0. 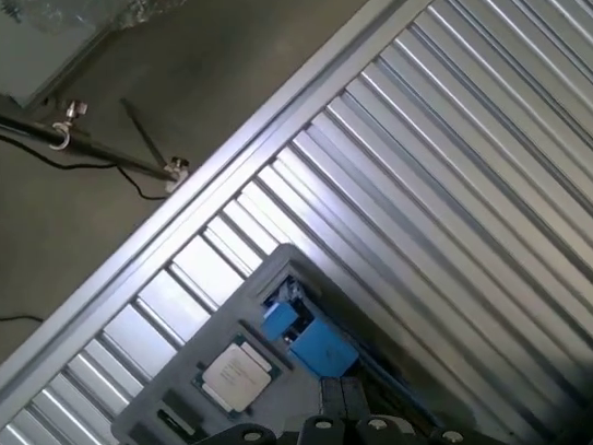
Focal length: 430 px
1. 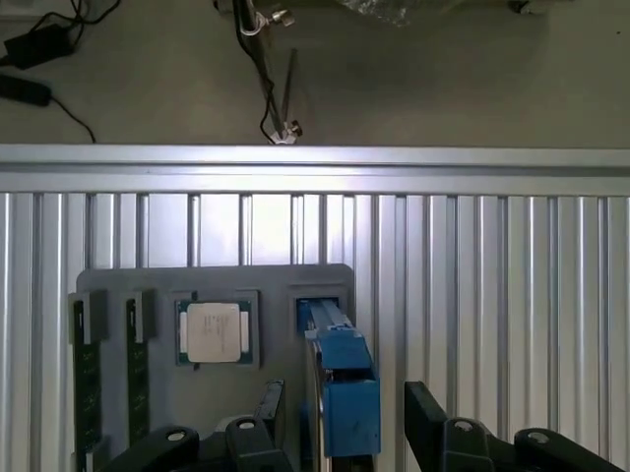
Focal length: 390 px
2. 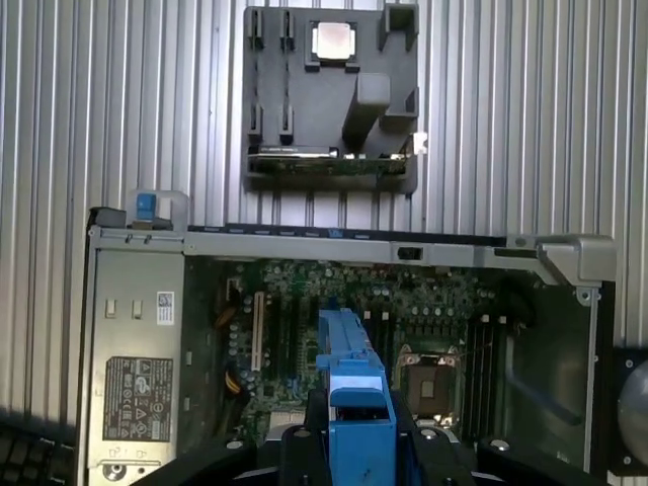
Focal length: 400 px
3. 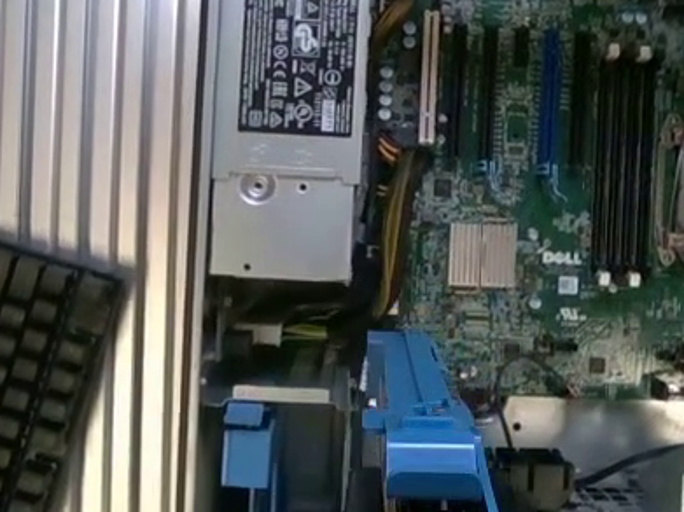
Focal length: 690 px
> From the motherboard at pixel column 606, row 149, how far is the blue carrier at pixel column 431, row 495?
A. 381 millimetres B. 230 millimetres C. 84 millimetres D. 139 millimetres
A
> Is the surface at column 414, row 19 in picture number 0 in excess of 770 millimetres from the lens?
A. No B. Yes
A
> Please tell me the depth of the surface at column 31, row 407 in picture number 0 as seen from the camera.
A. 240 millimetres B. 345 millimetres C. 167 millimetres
B
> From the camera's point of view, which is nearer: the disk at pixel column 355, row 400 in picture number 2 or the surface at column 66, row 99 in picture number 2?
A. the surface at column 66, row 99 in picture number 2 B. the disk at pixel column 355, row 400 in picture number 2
B
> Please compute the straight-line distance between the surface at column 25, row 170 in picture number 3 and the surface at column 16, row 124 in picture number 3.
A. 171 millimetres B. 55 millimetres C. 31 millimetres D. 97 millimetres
C
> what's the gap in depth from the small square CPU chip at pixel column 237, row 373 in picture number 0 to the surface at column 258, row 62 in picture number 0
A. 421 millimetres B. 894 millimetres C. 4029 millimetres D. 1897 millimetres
B
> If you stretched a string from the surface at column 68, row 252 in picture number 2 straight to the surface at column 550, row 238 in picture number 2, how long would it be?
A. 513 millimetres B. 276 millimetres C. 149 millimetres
A
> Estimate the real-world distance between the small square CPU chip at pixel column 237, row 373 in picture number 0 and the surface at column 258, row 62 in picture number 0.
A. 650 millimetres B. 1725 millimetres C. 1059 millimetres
C
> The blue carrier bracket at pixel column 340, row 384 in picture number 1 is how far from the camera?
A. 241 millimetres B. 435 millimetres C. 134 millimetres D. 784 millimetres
C
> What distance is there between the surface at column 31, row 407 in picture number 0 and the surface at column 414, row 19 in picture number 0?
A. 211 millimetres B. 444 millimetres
B
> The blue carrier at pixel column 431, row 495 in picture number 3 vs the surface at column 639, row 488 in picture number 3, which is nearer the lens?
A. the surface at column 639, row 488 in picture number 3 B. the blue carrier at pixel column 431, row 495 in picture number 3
B
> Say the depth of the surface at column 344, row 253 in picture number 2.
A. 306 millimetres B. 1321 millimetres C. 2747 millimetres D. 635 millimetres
A
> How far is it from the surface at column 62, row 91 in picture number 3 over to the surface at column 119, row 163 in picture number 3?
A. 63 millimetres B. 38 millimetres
A
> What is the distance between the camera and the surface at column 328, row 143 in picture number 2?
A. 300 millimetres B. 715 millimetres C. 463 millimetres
C
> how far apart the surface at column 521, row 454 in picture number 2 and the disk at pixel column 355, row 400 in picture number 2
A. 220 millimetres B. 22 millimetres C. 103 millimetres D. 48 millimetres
D
